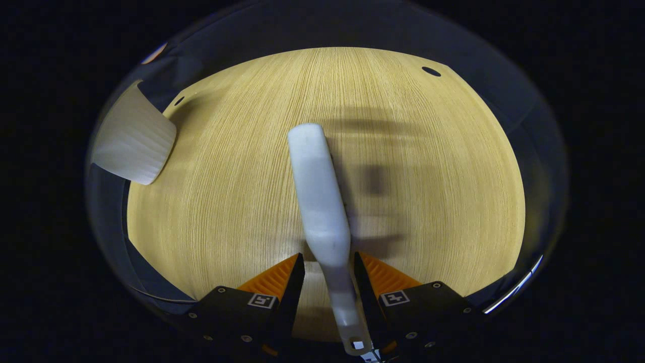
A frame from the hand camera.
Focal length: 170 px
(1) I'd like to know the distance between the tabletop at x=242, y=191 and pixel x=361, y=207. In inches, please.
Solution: About 5.4 in apart.
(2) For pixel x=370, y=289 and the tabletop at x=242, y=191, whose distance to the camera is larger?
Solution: The tabletop at x=242, y=191 is the farther one.
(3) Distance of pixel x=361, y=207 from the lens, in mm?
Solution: It's 159 mm away.
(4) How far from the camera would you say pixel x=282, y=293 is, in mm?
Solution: I'd say 71 mm.
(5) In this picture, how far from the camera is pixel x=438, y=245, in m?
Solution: Roughly 0.136 m from the viewpoint.
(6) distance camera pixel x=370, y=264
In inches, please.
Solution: Somewhere near 4.1 in.
